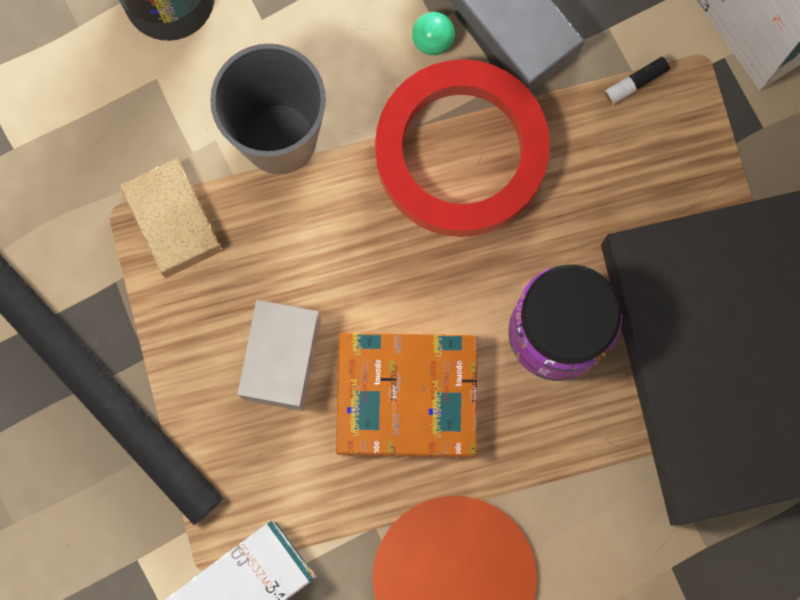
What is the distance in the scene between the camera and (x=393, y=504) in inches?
43.59

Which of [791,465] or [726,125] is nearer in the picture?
[791,465]

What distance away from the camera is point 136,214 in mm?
1107

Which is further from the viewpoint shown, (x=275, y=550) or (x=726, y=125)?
(x=726, y=125)

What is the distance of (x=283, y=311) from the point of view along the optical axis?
42.44 inches

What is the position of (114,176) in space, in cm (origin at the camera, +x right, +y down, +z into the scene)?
(-18.3, -7.9, 113.6)

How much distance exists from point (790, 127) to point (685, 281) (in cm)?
13.8

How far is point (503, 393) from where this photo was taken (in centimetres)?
111.6

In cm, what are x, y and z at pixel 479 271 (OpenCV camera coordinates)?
(5.1, -1.8, 112.7)

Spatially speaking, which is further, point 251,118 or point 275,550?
point 251,118

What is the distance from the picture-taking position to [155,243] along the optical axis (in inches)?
43.48

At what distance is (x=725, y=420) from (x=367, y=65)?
32.1cm

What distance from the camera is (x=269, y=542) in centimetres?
106.5

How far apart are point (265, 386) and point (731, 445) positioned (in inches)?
11.18

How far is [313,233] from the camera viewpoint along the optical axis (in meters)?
1.130

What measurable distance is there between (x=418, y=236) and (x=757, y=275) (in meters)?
0.213

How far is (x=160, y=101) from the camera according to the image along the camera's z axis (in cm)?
114.2

